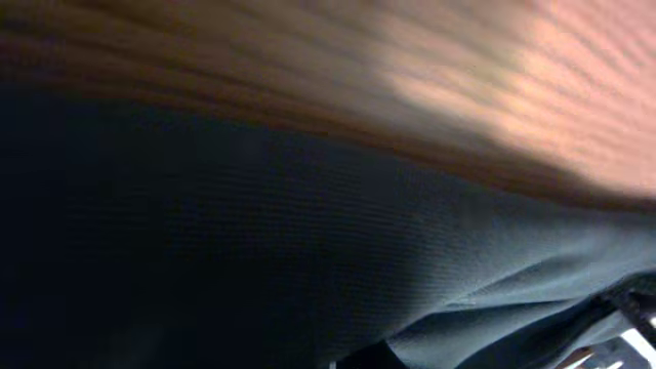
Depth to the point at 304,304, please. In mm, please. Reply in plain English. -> The depth of the point at 304,304 is 77 millimeters.
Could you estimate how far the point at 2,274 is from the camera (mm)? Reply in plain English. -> From the look of it, the point at 2,274 is 52 millimeters from the camera.
